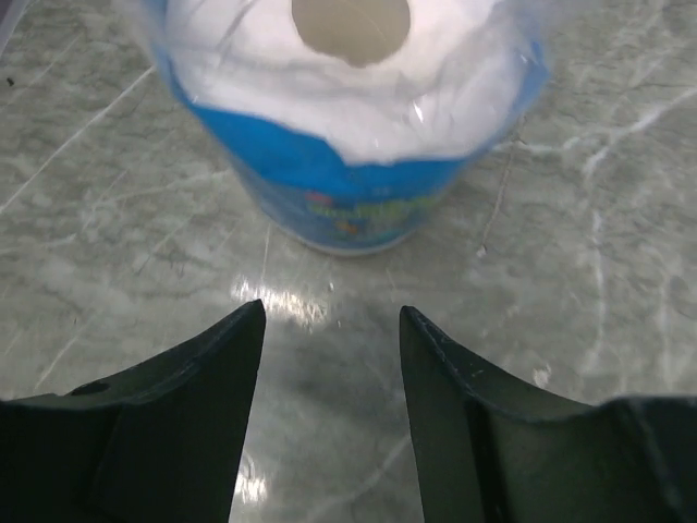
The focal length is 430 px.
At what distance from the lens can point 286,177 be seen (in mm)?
117

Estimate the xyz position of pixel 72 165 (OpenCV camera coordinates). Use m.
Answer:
(-0.143, -0.052, 0.219)

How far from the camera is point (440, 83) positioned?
113 millimetres

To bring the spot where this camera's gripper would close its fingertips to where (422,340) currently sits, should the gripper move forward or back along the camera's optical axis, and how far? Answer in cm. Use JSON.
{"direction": "back", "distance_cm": 4.1}

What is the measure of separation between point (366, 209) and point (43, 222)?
0.181m

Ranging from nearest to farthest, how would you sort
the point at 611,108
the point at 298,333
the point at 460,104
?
the point at 460,104 → the point at 298,333 → the point at 611,108

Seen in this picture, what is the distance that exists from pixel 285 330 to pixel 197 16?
13.9 cm

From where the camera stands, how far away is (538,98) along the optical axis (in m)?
0.233

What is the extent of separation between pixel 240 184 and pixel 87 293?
9.3cm

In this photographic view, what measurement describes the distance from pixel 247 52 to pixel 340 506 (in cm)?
19.1

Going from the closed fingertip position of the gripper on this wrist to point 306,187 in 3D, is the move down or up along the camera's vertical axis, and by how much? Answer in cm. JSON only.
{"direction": "up", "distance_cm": 3.9}

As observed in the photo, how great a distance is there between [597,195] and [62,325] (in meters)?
0.281

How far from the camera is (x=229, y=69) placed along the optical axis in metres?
0.107

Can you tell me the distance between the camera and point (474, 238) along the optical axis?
219 millimetres

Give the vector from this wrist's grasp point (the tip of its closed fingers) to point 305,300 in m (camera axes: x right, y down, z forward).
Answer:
(-0.015, 0.000, 0.063)

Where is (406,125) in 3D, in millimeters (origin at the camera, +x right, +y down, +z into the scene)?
(15, -35, 107)

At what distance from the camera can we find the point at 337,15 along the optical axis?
119mm

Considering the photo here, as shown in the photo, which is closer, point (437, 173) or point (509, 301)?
point (437, 173)

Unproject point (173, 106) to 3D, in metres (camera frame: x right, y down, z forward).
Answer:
(-0.092, -0.084, 0.226)

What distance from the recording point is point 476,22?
0.116 metres

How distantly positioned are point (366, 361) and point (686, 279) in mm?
172

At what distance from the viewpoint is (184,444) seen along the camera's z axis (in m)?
0.084

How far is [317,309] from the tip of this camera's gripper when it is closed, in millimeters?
63

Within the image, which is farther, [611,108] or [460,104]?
[611,108]

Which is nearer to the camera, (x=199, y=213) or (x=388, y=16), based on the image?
(x=388, y=16)

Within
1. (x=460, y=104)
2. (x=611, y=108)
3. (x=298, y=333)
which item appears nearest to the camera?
(x=460, y=104)

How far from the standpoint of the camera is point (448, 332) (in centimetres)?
21.2
